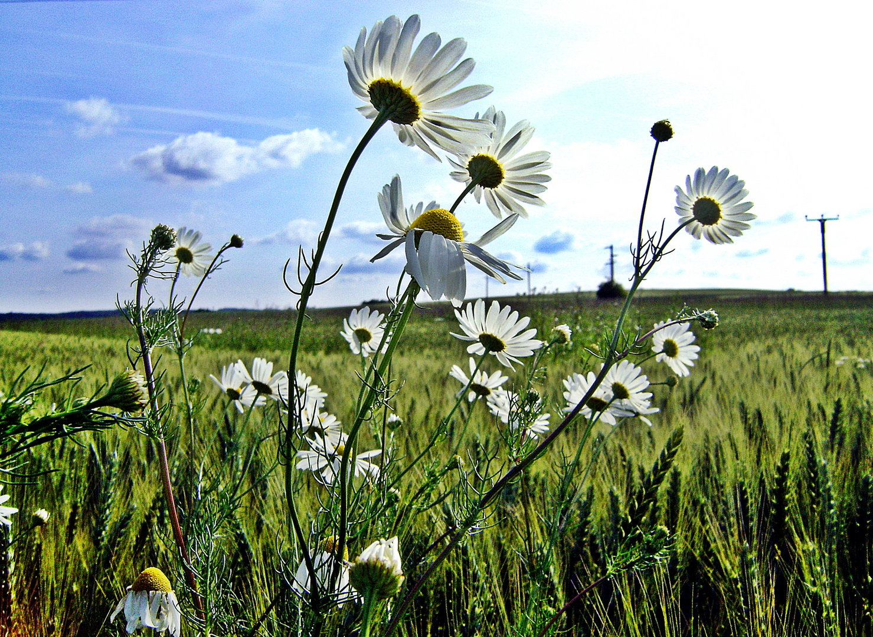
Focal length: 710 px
From the look of it, the flower bud at (378, 570) is 18.1 cm from the camera.
The breadth of the flower bud at (378, 570) is about 1.3 cm.
From where the picture was taken, the green flower stem at (297, 347) is about 18.0 cm away.
